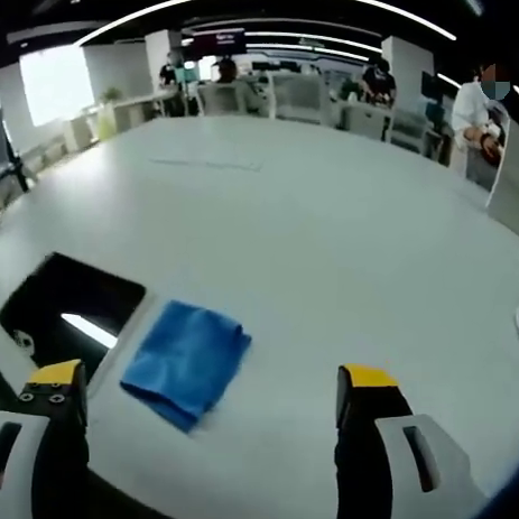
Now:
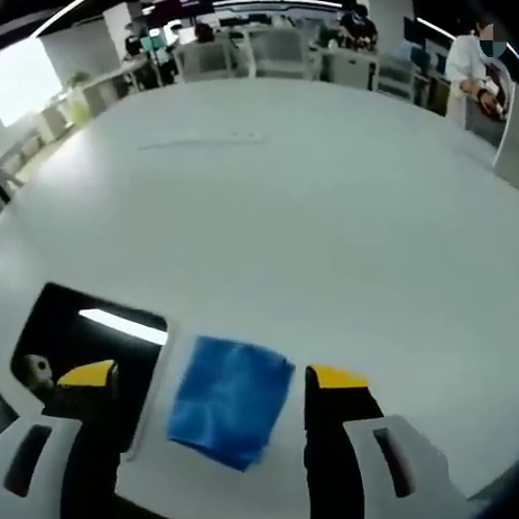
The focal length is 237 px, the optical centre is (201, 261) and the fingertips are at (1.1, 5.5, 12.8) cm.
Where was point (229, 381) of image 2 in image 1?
[188, 340]
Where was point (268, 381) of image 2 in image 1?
[221, 344]
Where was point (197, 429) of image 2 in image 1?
[150, 377]
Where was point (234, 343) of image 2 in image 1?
[198, 308]
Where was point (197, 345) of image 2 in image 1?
[167, 307]
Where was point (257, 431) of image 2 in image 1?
[204, 387]
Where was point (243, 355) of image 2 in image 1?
[203, 319]
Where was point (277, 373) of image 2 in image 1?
[231, 339]
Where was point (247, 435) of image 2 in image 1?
[194, 390]
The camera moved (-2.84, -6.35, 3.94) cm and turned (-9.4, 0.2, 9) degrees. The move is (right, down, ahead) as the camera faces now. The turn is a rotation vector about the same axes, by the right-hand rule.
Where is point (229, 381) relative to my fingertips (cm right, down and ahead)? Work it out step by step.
In image 1: (188, 340)
Lens distortion: too large to triangulate
Depth ≈ 18.2 cm
Right of the camera ≈ 2.4 cm
Down from the camera ≈ 10.2 cm
From the fingertips = (right, down, depth) − fingertips = (2.4, 10.2, 18.2) − (1.1, 5.5, 12.8) = (1.3, 4.7, 5.4) cm
Between the fingers? no
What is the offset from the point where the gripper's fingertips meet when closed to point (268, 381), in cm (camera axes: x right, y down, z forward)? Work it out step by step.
In image 1: (221, 344)
Lens distortion: too large to triangulate
Depth ≈ 17.7 cm
Right of the camera ≈ 5.7 cm
Down from the camera ≈ 10.2 cm
From the fingertips = (right, down, depth) − fingertips = (5.7, 10.2, 17.7) − (1.1, 5.5, 12.8) = (4.6, 4.7, 4.9) cm
Between the fingers? no
